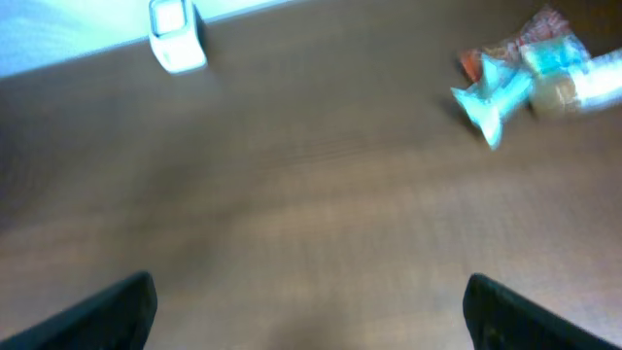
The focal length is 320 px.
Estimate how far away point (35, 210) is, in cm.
54.6
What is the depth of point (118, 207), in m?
0.513
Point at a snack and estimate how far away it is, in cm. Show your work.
Location: (547, 25)
Edge pixels: (466, 71), (561, 17)
Span in pixels = √((561 - 466)² + (71 - 17)²) = 109 px
Physical span ≈ 17.0 cm
Depth = focal length × physical span / span in pixels = 320 × 17.0 / 109 = 49.9 cm
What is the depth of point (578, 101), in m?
0.411
